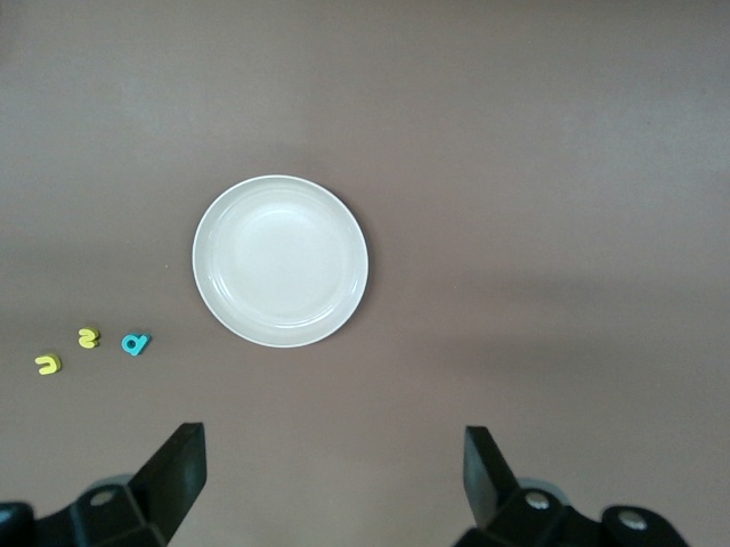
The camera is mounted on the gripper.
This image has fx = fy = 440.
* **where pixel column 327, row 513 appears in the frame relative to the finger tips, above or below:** Below.
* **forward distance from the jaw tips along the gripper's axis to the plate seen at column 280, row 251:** 35.8 cm.
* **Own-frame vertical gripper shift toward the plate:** Up.
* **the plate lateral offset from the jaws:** Left: 8.8 cm.
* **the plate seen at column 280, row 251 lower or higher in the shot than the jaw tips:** Higher.
